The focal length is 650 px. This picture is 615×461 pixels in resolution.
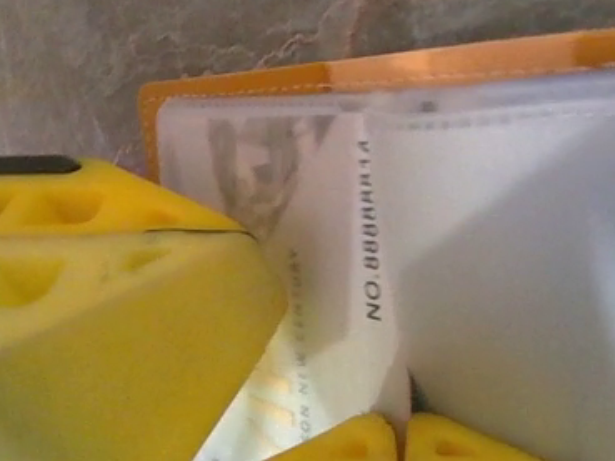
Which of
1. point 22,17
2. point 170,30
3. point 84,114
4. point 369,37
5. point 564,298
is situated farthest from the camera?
point 22,17

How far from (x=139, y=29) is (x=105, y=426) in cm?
9.4

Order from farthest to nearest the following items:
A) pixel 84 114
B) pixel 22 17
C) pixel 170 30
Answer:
1. pixel 22 17
2. pixel 84 114
3. pixel 170 30

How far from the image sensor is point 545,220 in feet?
0.222

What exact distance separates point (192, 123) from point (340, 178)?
3.9cm

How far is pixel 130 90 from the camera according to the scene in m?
0.153

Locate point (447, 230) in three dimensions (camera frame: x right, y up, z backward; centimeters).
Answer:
(1.7, 0.0, -7.9)

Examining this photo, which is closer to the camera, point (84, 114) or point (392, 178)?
point (392, 178)

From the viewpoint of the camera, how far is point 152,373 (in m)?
0.081

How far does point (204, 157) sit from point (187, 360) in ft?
0.146

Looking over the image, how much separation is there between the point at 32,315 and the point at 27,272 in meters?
0.012

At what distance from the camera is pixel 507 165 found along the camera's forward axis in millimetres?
70

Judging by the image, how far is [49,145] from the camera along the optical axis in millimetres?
203

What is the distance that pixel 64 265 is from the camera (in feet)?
0.277

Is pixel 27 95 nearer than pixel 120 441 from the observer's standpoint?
No

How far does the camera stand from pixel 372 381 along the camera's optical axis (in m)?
0.094

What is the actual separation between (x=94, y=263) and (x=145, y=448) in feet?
0.075

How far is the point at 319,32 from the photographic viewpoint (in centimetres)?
10.0

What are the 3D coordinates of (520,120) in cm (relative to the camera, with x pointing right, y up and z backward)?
(2.3, 1.2, -6.8)

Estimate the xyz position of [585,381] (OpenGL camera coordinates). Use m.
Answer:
(0.030, -0.017, -0.068)

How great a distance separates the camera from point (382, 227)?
0.285 ft

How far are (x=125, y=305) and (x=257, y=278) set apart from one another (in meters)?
0.018

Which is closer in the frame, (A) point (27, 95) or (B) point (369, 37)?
(B) point (369, 37)
